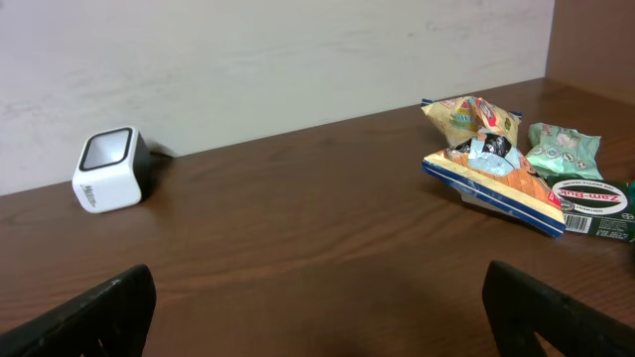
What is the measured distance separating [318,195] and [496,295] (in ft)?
1.084

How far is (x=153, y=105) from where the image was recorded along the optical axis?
53.5 cm

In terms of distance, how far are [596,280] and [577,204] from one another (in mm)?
77

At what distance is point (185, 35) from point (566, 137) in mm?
539

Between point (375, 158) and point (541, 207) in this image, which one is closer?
point (541, 207)

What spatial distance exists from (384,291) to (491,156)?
0.516 ft

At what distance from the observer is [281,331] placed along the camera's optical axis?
265 millimetres

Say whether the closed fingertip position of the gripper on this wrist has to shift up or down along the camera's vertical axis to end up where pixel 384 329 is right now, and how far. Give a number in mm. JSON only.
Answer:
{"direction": "down", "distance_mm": 84}

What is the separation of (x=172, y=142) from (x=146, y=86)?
0.101 meters

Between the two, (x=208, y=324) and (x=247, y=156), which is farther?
(x=247, y=156)

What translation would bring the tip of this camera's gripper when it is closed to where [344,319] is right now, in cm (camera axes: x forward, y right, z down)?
(16.8, 2.5, 8.2)

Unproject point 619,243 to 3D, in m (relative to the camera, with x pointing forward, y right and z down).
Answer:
(0.274, 0.262, 0.057)

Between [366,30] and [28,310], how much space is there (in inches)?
22.51

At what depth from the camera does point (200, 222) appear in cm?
41.5

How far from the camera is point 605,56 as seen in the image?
508 mm

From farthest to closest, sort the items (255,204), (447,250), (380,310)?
(255,204) → (447,250) → (380,310)

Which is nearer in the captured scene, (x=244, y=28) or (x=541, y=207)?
(x=541, y=207)

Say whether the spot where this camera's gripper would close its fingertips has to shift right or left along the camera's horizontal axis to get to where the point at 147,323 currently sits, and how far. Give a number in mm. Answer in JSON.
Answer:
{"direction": "left", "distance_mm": 46}

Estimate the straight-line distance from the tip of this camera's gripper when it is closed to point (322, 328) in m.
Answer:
0.187

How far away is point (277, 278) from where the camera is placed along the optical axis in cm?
31.4

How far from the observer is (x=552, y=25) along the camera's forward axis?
1.903 feet

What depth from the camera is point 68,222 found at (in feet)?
1.580

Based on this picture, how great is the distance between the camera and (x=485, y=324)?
9.33 inches

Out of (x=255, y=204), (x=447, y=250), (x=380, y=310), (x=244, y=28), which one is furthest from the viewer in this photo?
(x=244, y=28)

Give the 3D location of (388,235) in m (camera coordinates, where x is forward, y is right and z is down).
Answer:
(0.334, 0.077, 0.061)

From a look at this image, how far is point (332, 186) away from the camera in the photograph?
0.428 m

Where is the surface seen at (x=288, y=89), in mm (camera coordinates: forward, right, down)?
(546, -45, -149)
